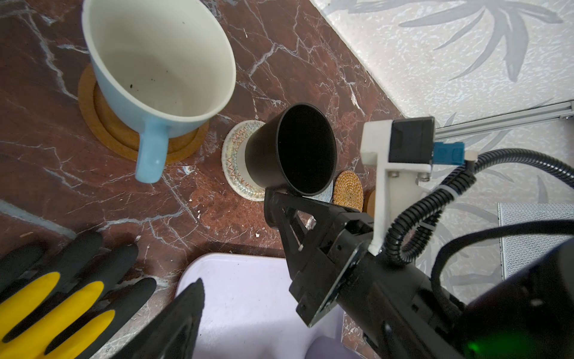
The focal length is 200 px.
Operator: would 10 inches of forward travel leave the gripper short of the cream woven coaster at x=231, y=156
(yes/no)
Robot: No
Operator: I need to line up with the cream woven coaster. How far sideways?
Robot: Should be 2.7 inches left.
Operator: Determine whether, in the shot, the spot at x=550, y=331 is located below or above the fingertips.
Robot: The spot at x=550, y=331 appears below the fingertips in the shot.
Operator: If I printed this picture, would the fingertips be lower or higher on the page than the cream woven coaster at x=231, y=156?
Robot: The fingertips are lower in the picture.
